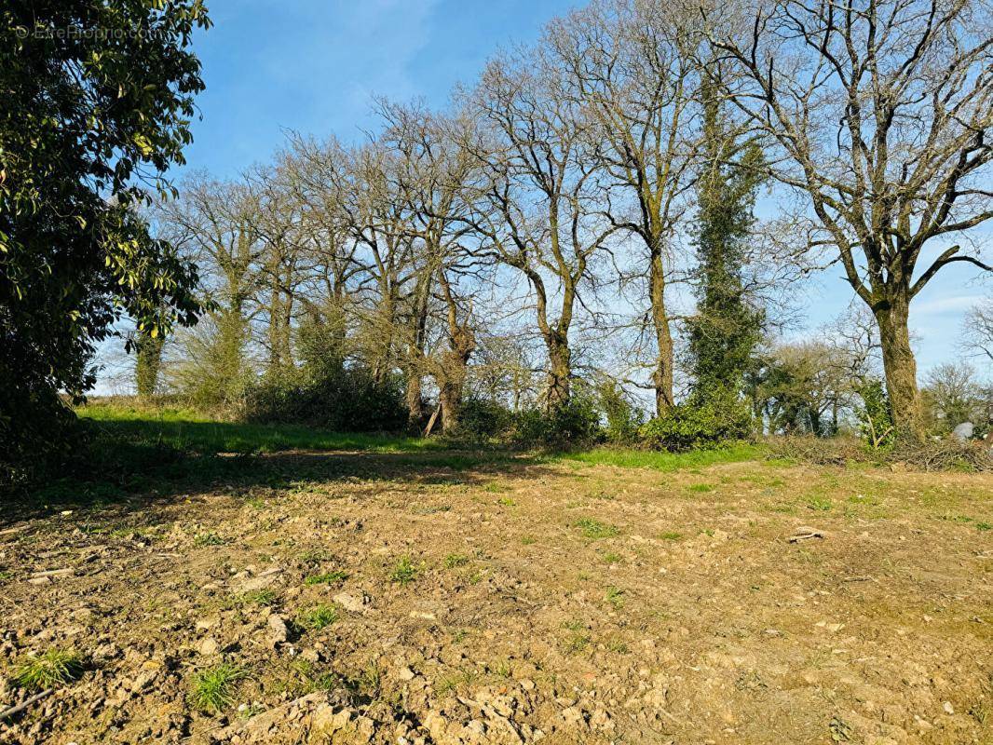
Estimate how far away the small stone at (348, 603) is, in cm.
370.0
